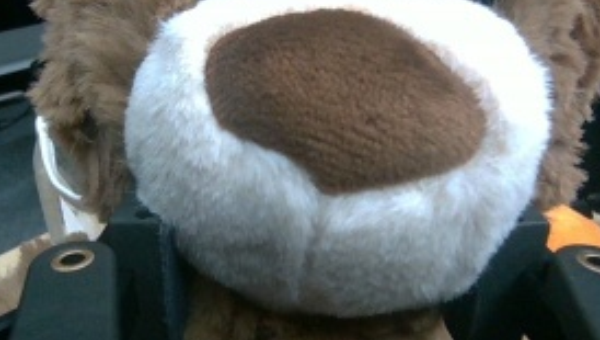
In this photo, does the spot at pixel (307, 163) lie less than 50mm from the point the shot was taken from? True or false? False
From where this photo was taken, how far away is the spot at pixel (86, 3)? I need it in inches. 3.2in
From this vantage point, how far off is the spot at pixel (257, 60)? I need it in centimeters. 6.8cm
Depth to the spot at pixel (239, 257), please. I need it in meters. 0.073m
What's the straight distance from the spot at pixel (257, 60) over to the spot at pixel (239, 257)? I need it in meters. 0.030m
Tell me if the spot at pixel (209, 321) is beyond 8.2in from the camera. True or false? False
